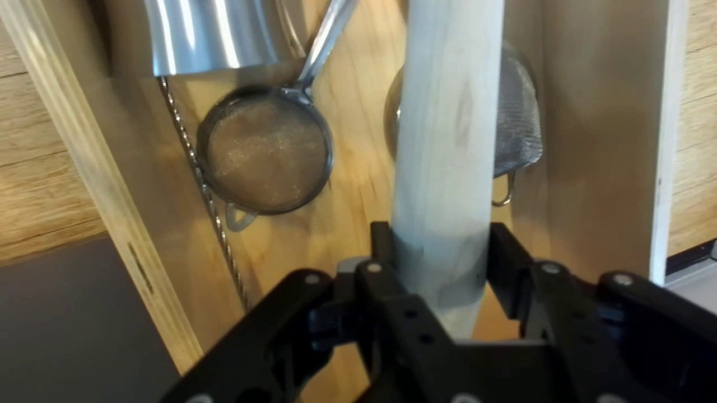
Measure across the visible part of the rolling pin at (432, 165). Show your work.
Real size ≈ 3.6 cm
Endpoints: (395, 163), (493, 170)
Size in pixels = √((493 − 395)² + (170 − 163)²) = 98 px
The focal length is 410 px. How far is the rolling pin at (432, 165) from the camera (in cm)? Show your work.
Distance = focal length × real size ÷ size in pixels = 410 × 3.6 ÷ 98 = 15.1 cm
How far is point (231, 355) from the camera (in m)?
0.088
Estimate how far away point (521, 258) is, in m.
0.135
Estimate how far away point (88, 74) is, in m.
0.141
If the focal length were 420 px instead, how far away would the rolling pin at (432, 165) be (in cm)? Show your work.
Distance = focal length × real size ÷ size in pixels = 420 × 3.6 ÷ 98 = 15.4 cm
